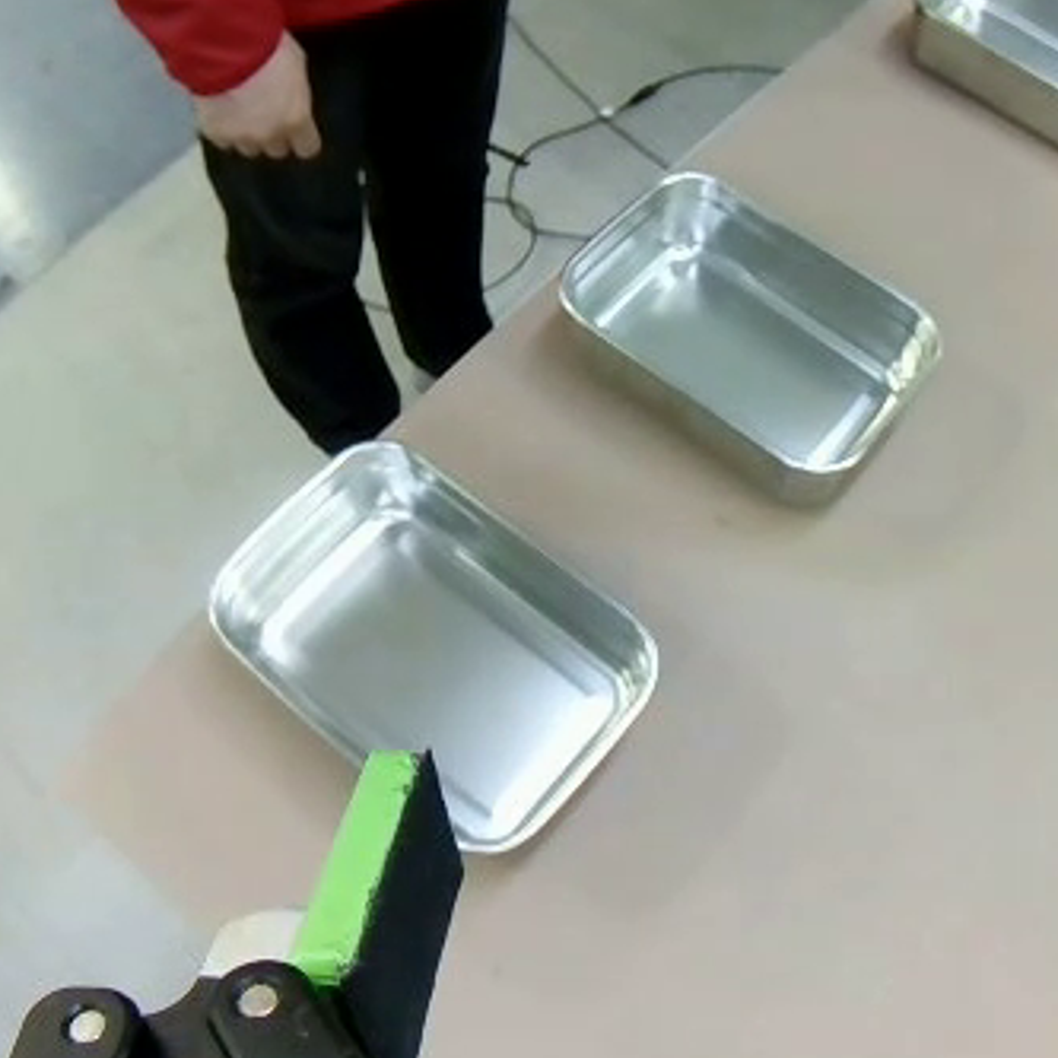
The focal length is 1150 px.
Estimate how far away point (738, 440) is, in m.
0.568
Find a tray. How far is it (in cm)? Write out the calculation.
Position in the image: (389, 605)
Edges: (345, 750), (515, 532)
Size in pixels = sqrt((515 - 345)**2 + (750 - 532)**2) = 276 px
Physical size ~ 12.8 cm
Depth = focal length * physical size / size in pixels = 1150 * 12.8 / 276 = 53.3 cm
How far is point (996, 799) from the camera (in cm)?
53.4
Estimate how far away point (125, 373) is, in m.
1.628
